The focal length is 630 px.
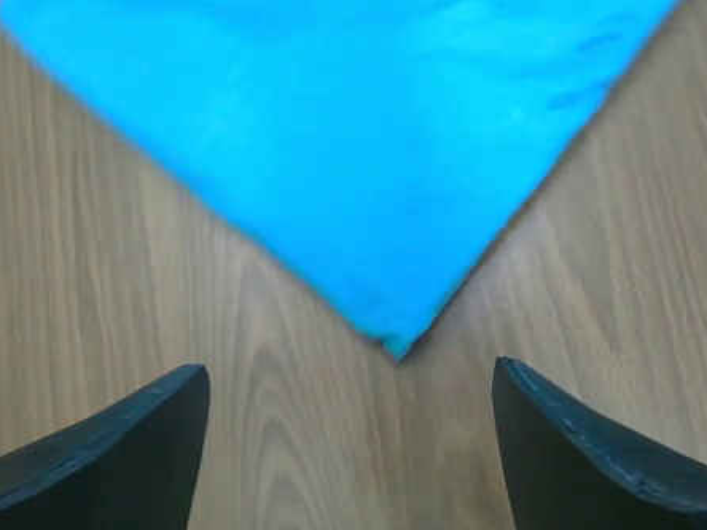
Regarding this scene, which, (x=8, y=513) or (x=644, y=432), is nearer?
(x=8, y=513)

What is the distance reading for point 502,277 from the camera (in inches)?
9.63

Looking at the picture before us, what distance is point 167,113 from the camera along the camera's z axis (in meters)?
0.264

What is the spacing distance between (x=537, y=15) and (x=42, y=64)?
0.697ft

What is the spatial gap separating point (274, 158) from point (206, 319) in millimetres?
70

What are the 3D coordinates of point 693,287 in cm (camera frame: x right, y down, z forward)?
(13.0, 0.8, 23.5)

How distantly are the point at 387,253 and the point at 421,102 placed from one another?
0.061m

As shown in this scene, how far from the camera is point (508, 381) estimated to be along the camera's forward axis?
13.4 centimetres

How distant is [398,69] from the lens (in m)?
0.251

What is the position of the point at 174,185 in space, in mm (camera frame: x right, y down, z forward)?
(-75, -33, 268)

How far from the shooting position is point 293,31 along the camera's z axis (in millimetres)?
260

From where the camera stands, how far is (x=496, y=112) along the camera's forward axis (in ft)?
0.793

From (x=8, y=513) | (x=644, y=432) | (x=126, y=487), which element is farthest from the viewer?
(x=644, y=432)

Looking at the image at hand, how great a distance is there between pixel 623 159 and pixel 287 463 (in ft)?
0.584

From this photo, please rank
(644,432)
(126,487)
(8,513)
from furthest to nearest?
1. (644,432)
2. (126,487)
3. (8,513)

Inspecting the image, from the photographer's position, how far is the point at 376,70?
252 millimetres

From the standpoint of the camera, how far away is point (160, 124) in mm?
264

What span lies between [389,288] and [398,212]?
0.029 m

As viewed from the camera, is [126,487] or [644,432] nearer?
[126,487]

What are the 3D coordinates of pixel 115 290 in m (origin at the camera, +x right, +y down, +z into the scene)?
(-0.098, 0.011, 0.262)

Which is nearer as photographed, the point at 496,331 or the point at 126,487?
the point at 126,487

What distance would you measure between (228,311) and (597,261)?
14.7 cm

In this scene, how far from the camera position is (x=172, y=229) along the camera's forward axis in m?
0.265
